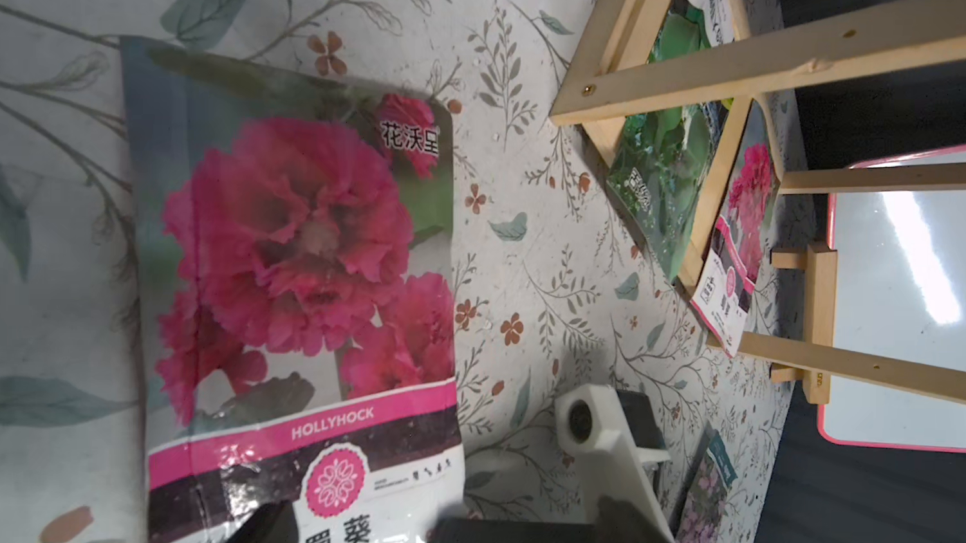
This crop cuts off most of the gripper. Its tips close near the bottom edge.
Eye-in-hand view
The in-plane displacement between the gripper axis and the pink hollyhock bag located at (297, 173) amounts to 4.6 cm left and 5.4 cm up.
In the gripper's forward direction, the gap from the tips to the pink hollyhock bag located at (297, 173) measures 7.5 cm.
